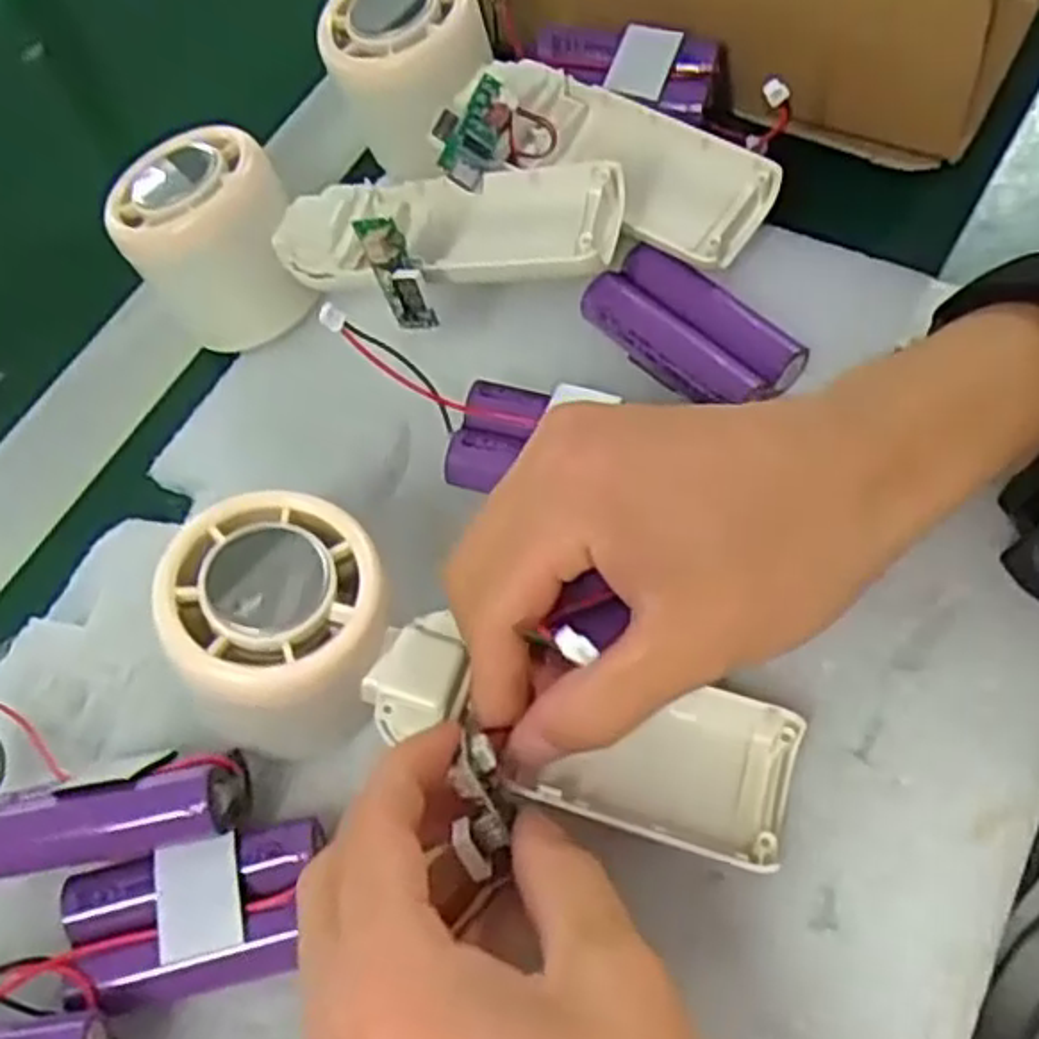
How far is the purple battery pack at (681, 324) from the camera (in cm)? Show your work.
Endpoints: (602, 274), (773, 396)
Actual span: about 6.7 cm
Apparent span = sqrt((773 - 602)^2 + (396 - 274)^2) = 210 px
Focal length: about 1050 px
Distance = focal length * actual span / apparent span = 1050 * 6.7 / 210 = 33.5 cm
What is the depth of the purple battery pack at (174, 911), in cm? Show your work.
Endpoints: (60, 900), (324, 842)
Actual span: about 6.8 cm
Apparent span = sqrt((324 - 60)^2 + (900 - 842)^2) = 270 px
Distance = focal length * actual span / apparent span = 1050 * 6.8 / 270 = 26.4 cm
